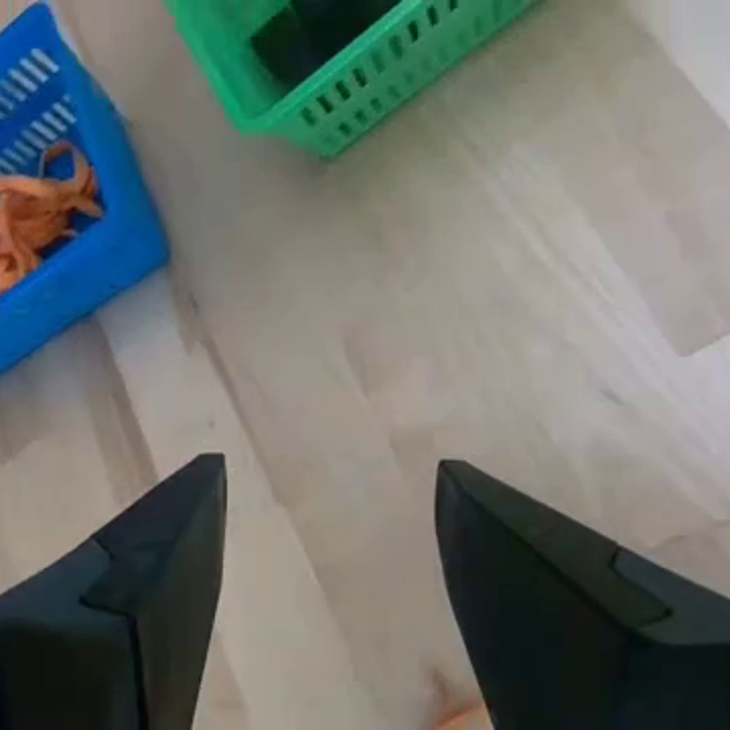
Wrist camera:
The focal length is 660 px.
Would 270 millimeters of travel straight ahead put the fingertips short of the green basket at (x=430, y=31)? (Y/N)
N

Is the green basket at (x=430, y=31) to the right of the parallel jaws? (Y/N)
Y

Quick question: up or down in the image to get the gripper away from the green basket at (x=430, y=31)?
down

